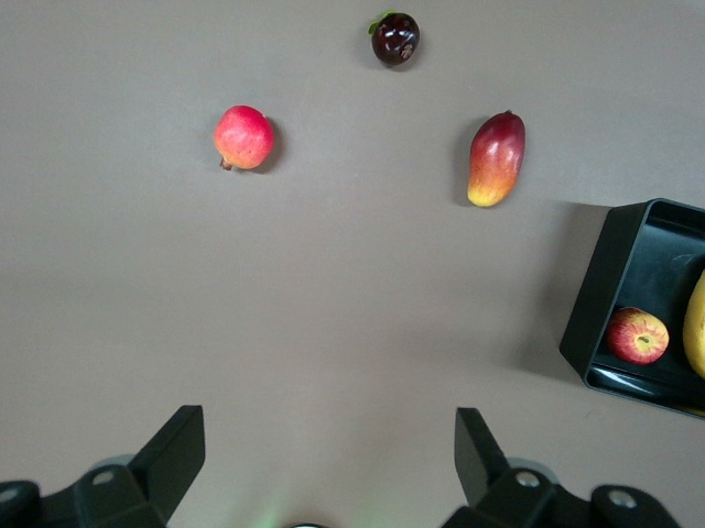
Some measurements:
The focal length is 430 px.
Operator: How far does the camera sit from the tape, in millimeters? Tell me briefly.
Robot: I can't find the tape in this picture.
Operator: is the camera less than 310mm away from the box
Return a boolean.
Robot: False
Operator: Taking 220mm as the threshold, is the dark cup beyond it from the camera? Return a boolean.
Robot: I can't see the dark cup here.
